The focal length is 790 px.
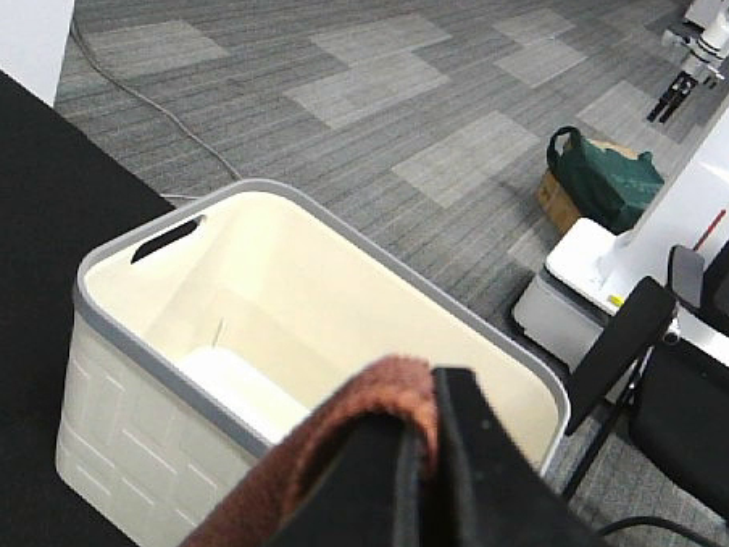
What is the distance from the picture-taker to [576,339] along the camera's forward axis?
206.7 centimetres

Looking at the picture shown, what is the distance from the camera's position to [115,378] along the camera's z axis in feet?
1.939

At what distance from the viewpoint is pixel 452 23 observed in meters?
3.854

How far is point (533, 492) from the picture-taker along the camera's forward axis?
0.083m

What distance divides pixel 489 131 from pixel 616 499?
1.626 meters

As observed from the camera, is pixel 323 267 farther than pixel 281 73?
No

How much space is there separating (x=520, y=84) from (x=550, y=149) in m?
1.053

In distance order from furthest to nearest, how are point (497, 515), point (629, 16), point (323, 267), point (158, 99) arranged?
point (629, 16), point (158, 99), point (323, 267), point (497, 515)

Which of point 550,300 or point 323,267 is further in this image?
point 550,300

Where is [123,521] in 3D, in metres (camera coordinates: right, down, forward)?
(-0.192, 0.198, 0.675)

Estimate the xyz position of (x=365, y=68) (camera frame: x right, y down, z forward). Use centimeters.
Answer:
(0.2, -81.5, 312.7)

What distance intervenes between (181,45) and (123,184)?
190.6cm

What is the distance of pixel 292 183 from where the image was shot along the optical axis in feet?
7.821

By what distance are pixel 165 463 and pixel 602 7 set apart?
16.667 feet

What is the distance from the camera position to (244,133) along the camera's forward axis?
2493 millimetres

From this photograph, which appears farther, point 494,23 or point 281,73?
point 494,23

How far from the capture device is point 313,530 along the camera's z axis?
78 mm

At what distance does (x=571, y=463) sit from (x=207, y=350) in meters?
1.274

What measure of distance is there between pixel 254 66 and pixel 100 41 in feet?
1.664

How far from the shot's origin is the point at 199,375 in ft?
2.600

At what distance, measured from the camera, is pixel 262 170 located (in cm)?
238.2

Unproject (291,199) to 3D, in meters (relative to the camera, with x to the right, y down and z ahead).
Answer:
(-0.068, -0.069, 0.741)

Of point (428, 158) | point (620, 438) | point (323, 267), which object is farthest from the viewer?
point (428, 158)
